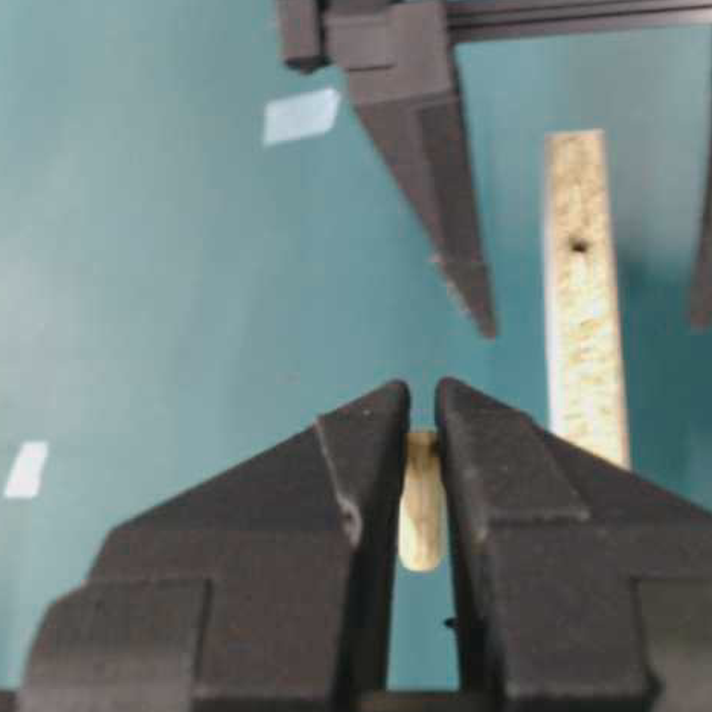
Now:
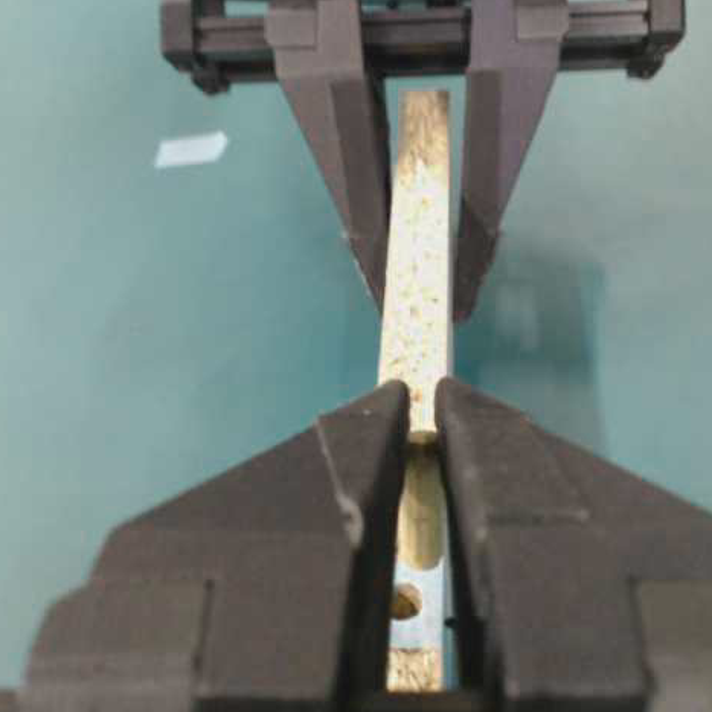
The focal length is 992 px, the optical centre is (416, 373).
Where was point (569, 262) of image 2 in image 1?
out of view
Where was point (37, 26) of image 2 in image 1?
out of view
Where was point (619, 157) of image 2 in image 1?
out of view
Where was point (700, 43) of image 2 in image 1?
out of view
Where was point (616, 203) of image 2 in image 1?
out of view
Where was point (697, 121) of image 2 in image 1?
out of view
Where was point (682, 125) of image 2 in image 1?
out of view
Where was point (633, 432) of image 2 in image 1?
out of view
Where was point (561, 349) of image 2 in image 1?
out of view
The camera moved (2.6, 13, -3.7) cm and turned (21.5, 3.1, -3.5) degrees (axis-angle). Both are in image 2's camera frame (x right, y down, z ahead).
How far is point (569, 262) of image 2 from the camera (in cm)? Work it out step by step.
Same point in image 1: out of view, so can't triangulate
Estimated depth ≈ 35.0 cm
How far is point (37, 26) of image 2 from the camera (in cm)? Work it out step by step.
Same point in image 1: out of view, so can't triangulate
Estimated depth ≈ 50.6 cm
